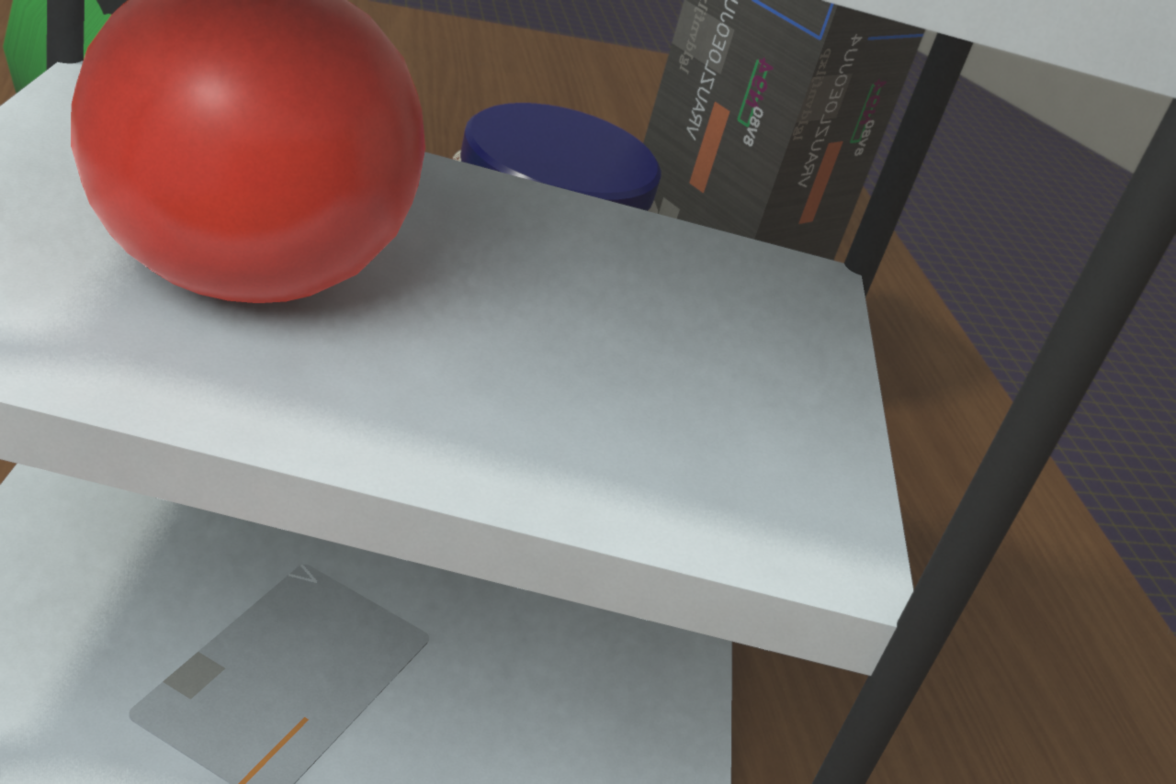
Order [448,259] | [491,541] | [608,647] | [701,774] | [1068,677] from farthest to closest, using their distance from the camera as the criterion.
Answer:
1. [1068,677]
2. [608,647]
3. [701,774]
4. [448,259]
5. [491,541]

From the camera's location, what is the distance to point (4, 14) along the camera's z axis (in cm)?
78.8

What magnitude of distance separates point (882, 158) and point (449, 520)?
272.8 centimetres

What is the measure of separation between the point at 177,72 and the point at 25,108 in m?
0.13

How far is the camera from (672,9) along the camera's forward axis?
3367 millimetres

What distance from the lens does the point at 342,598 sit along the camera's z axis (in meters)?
0.44

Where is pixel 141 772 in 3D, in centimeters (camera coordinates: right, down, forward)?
(-12.7, 10.9, 36.9)

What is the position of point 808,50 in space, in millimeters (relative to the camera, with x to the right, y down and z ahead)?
(87, -134, 509)

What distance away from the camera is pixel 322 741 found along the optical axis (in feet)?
1.28

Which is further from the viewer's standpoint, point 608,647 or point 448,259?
point 608,647

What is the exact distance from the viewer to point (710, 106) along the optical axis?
555 millimetres

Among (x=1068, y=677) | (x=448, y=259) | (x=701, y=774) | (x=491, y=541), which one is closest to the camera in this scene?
(x=491, y=541)

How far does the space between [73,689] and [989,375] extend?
50.9 cm

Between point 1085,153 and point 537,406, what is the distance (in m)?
3.22

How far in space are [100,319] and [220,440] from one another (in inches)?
1.99

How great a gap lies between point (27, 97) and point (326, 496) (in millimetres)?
186

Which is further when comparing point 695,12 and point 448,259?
point 695,12

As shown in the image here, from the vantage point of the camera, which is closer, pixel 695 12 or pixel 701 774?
pixel 701 774

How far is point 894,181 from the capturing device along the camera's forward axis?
40.0 cm

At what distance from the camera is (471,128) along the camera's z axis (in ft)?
1.70

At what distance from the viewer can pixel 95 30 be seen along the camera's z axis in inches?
19.74

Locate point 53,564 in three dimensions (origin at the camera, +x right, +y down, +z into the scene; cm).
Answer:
(-17.5, 5.6, 42.4)

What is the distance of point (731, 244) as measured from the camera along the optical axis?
41.4cm
